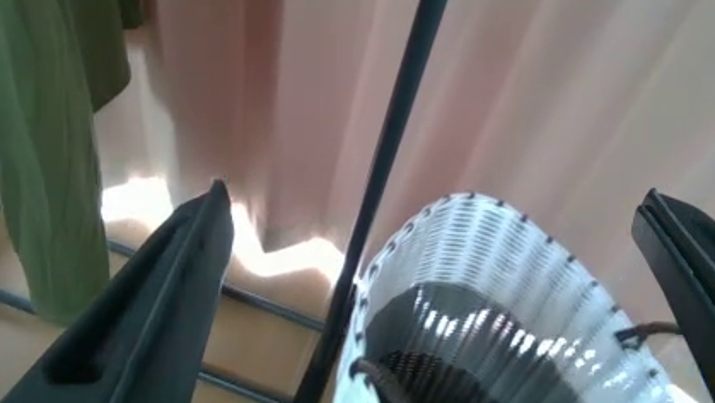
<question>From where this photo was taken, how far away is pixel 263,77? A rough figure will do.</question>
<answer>81cm or so.</answer>
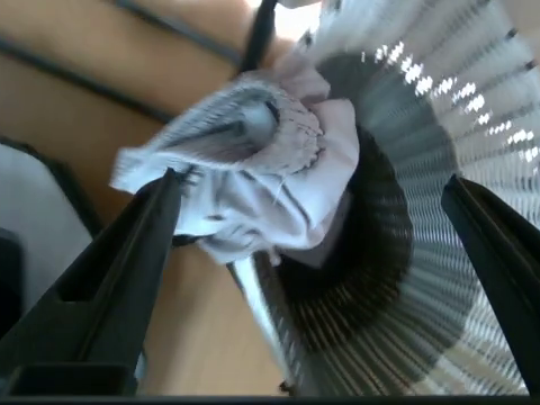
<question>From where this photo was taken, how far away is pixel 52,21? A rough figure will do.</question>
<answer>61cm or so.</answer>
